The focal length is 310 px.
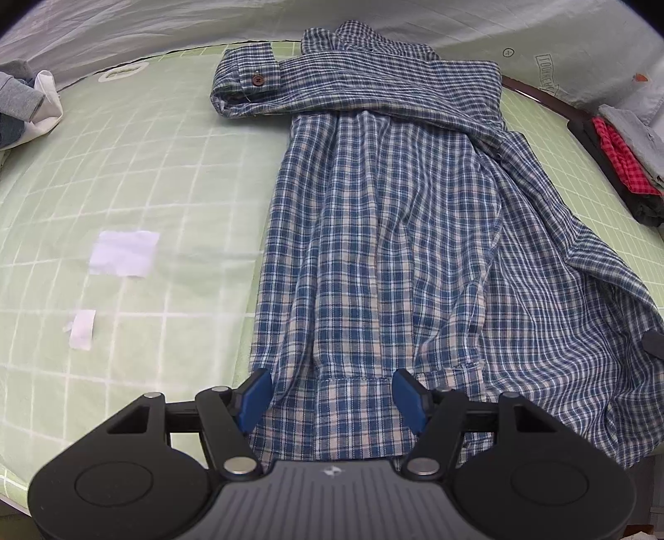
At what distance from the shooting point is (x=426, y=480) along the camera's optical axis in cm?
5.6

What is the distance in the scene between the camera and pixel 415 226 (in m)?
0.214

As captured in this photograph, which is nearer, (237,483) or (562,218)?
(237,483)

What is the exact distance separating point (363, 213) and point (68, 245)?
0.243 m

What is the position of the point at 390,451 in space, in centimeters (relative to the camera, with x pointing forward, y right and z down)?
(14.4, 3.0, 7.6)

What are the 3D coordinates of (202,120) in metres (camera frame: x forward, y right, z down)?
(0.266, -0.137, -0.194)

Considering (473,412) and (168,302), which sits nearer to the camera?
(473,412)

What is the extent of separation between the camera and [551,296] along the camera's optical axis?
0.778 feet

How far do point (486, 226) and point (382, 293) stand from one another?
111 millimetres

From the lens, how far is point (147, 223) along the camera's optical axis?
20.7 centimetres

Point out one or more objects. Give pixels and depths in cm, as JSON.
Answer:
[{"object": "buttoned cuff", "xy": [249, 79], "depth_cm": 25.5}, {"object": "blue-and-white plaid shirt", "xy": [386, 233], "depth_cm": 19.8}, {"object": "green grid mat", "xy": [145, 166], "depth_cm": 23.1}]

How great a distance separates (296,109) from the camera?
24.9cm

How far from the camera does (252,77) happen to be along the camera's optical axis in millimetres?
255

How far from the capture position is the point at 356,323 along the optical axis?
0.551 feet

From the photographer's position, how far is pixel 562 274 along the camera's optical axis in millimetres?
233

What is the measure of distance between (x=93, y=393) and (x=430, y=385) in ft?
0.683

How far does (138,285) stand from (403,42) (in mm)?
590

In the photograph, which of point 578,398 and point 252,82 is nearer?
point 578,398
